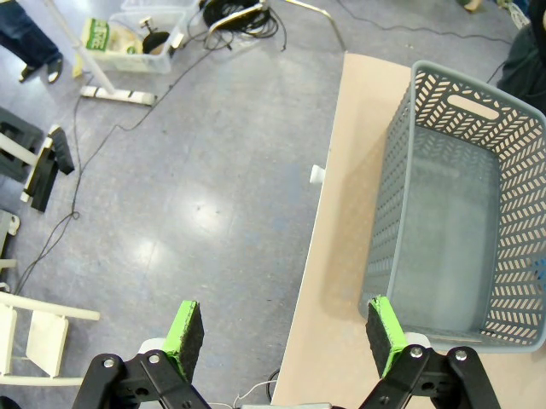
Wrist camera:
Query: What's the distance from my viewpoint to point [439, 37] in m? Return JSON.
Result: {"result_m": 1.54}
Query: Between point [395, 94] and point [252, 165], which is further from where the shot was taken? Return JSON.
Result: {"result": "point [252, 165]"}
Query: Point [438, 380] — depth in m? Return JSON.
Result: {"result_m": 0.08}
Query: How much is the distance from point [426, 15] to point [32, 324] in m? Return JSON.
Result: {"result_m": 2.77}
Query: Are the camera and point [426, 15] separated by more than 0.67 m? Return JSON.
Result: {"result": true}
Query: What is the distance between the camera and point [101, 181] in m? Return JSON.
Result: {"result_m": 1.34}
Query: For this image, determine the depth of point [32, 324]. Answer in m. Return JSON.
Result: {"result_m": 0.99}
